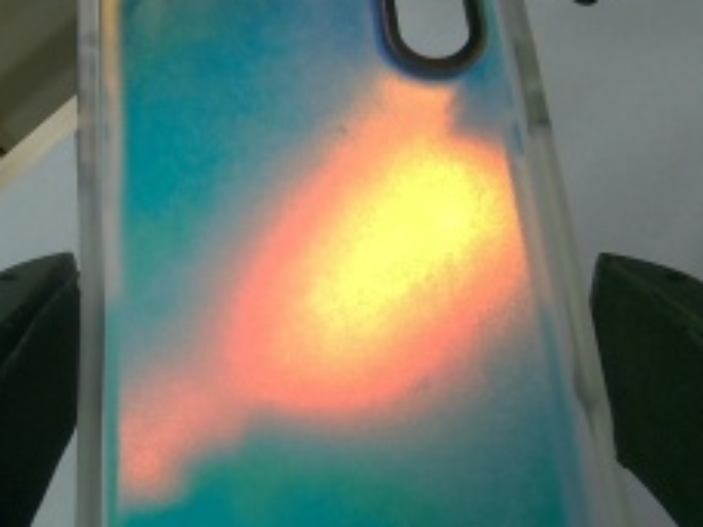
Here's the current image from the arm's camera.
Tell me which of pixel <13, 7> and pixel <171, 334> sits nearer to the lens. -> pixel <171, 334>
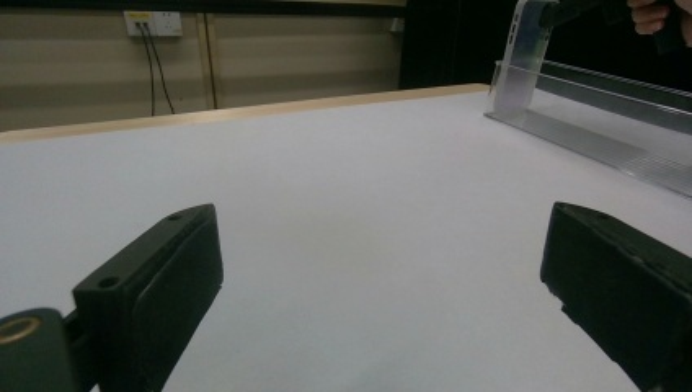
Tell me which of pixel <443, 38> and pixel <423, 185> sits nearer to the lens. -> pixel <423, 185>
